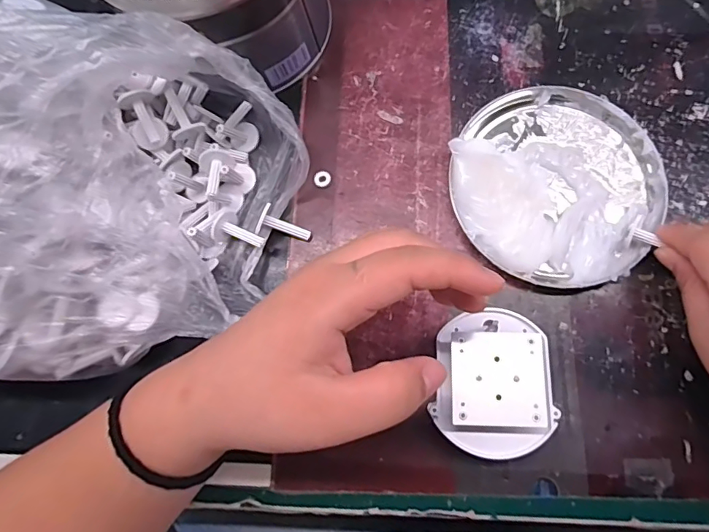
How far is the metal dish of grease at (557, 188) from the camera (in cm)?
29.0
